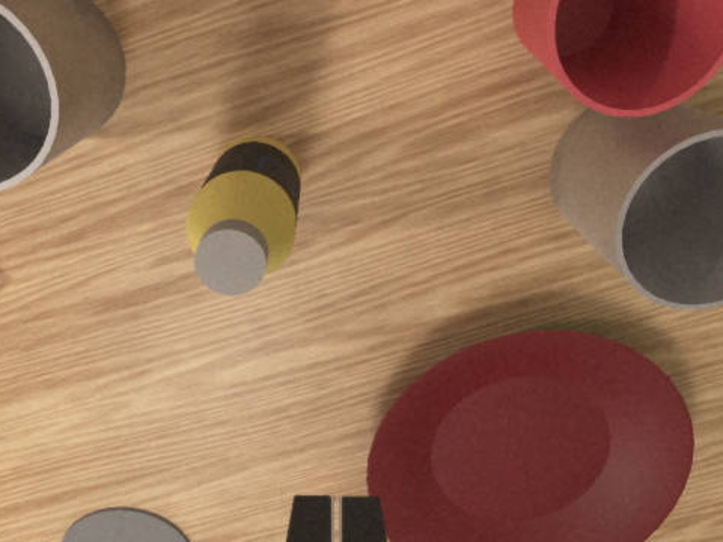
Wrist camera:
Input: In this picture, how far from the camera is the cup @ [630, 48]? Round it.
Output: ~34 cm
Input: What's the z-distance of the bottle @ [244, 216] from the camera? Round it.
Output: ~29 cm
Input: Please report the distance between the lens and the plate @ [533, 444]. Round it.
Output: ~48 cm
Input: How far does pixel [246, 538] lie from the point of view of this shot? Round it.
Output: ~50 cm
Input: camera to pixel [151, 2] distance pls
Round it.
Output: ~35 cm
Input: Quick one: depth of pixel [32, 325]? Round it.
Output: ~42 cm
